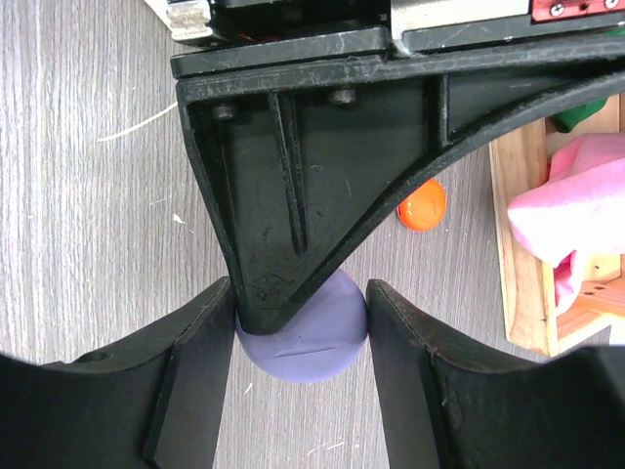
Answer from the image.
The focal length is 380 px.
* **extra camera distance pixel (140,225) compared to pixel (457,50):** 7.5 inches
